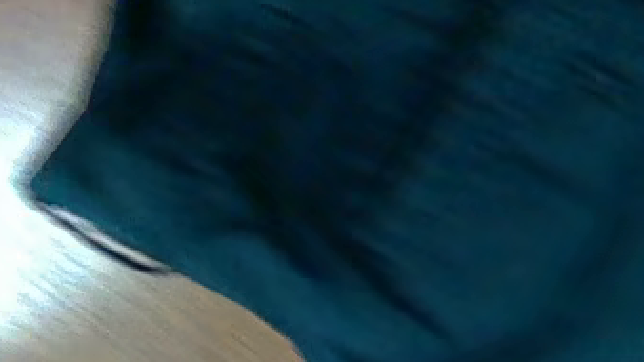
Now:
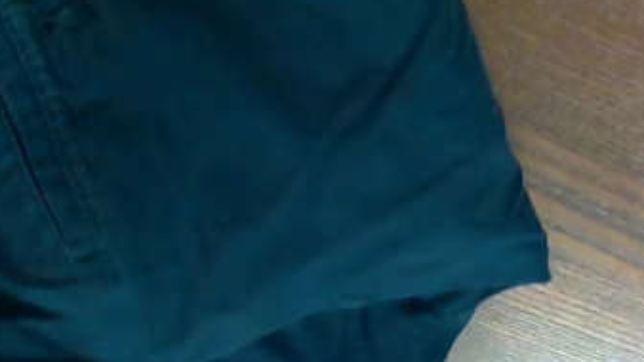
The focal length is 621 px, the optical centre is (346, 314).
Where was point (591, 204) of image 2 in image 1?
out of view
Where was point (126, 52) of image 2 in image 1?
[422, 175]
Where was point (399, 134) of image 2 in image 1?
out of view
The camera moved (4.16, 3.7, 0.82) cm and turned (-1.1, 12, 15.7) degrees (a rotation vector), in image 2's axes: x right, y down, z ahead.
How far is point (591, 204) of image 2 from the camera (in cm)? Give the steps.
Match in image 1: out of view, so can't triangulate
Depth ~ 22.7 cm
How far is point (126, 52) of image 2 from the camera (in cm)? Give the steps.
Match in image 1: (422, 175)
Lens distortion: small
Without the rotation = (422, 175) rotated by (1.1, -12, -15.7) degrees = (251, 164)
Parallax in x = 251 - 126 = 125 px
Pixels from centre = 251 - 346 = -95 px
Depth = (focal length * move right - pixels from centre * move ahead) / parallax = (621 * 4.16 - (-95) * 0.82) / 125 = (2583.36 - (-77.9)) / 125 = 2661.26 / 125 = 21.3 cm
